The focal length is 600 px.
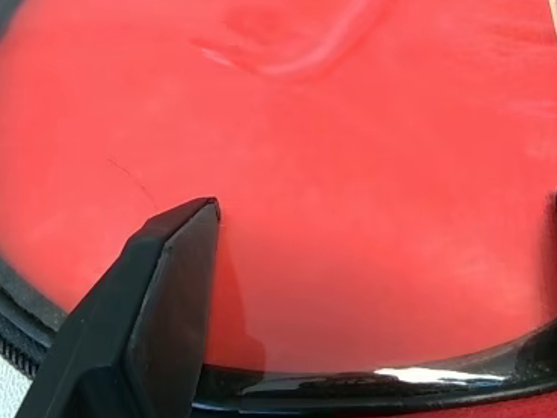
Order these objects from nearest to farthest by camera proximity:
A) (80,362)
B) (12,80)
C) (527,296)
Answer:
(80,362) < (527,296) < (12,80)

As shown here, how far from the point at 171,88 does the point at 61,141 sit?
0.097 ft

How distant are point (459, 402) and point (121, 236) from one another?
78 millimetres

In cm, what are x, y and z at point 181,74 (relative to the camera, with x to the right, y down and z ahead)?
(-2.5, -3.5, 15.8)

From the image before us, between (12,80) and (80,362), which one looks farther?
(12,80)

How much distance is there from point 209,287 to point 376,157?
49 mm

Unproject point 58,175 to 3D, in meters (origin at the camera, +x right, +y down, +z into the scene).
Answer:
(-0.051, -0.008, 0.146)

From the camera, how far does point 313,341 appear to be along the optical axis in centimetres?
11.7

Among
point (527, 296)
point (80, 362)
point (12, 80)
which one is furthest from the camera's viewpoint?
point (12, 80)

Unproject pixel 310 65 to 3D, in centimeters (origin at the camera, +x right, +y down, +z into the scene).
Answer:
(0.8, -3.7, 15.4)

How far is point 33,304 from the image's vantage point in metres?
0.127

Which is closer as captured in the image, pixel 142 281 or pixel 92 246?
pixel 142 281

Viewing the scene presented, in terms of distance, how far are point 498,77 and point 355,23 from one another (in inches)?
1.64

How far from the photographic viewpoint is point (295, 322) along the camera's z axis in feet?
0.394

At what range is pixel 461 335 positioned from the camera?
0.372ft

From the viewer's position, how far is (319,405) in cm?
11.0

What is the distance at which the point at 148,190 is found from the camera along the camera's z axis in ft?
0.459

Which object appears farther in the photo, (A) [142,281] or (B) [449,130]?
(B) [449,130]

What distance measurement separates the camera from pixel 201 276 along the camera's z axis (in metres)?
0.113

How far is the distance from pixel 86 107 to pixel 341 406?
0.321ft

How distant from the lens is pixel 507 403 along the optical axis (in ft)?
0.343

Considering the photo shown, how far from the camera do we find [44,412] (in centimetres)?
7.4
